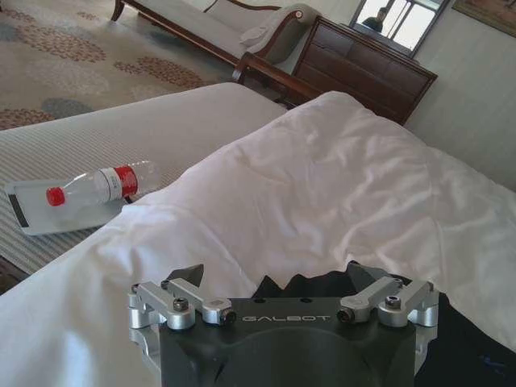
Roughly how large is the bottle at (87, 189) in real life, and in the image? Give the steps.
Actual size ~ 21.5 cm
Endpoints: (47, 199), (158, 172)
Size in the image = sqrt((158 - 47)**2 + (199 - 172)**2) = 114 px
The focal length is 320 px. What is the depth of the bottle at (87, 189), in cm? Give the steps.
Depth = focal length * actual size / size in the image = 320 * 21.5 / 114 = 60.4 cm
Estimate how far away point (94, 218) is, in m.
0.569
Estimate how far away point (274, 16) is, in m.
2.757
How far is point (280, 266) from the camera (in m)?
0.435
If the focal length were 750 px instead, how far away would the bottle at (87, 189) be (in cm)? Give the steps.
Depth = focal length * actual size / size in the image = 750 * 21.5 / 114 = 141.4 cm
